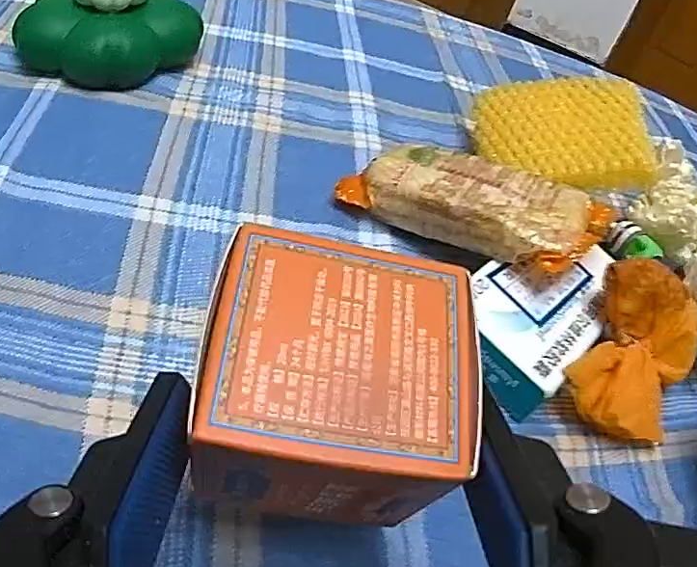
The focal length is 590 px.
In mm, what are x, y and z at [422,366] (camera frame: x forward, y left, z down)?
(101, -13, 14)

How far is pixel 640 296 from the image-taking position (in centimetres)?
19.7

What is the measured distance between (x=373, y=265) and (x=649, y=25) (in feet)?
6.304

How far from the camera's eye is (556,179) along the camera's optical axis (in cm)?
23.3

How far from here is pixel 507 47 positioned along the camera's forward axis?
409mm

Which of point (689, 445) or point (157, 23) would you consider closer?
point (689, 445)

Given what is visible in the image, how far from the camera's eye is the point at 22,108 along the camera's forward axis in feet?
0.733

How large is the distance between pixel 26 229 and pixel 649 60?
220.8 centimetres

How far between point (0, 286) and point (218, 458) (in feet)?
0.410

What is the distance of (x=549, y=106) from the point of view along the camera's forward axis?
26.0 cm

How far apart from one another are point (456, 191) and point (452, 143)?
0.282 ft

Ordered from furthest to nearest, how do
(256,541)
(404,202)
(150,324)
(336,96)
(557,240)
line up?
(336,96), (404,202), (557,240), (150,324), (256,541)

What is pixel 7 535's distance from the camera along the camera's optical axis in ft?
0.211

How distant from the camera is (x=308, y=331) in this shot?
10.0 cm

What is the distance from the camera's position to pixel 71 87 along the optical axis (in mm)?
241

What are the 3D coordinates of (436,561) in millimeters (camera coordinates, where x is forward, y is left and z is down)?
(157, -26, 81)

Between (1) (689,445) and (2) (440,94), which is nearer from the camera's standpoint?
(1) (689,445)

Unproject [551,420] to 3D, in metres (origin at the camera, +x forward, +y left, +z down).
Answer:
(0.200, -0.073, 0.050)

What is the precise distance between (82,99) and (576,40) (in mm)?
1802

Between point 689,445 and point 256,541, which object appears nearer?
point 256,541

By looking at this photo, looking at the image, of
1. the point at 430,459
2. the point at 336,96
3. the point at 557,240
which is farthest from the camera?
the point at 336,96

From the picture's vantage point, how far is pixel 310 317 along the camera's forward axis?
10.1cm

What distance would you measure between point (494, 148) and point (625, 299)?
0.098 m
